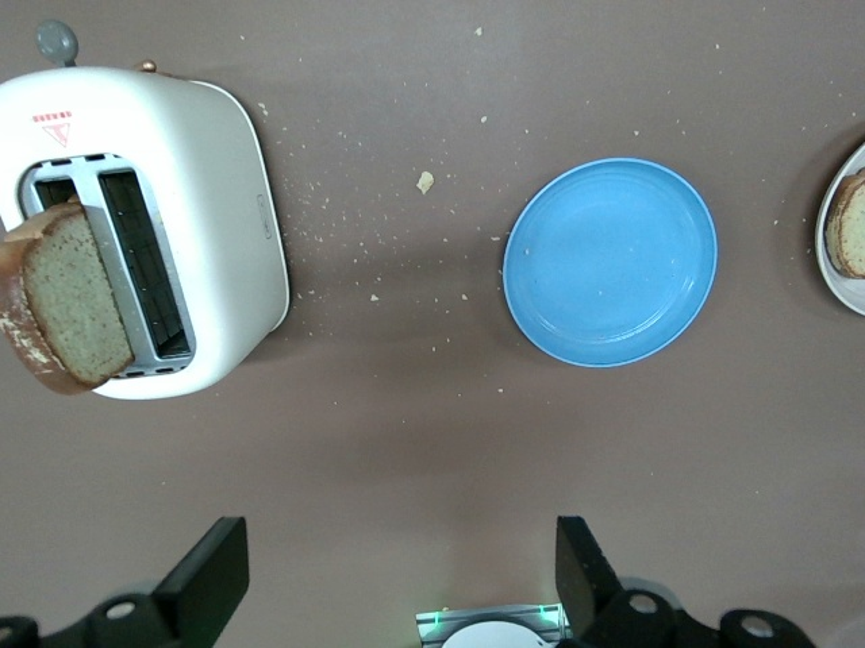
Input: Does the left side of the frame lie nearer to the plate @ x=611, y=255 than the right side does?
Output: no
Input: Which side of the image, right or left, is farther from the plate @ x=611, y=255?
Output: left
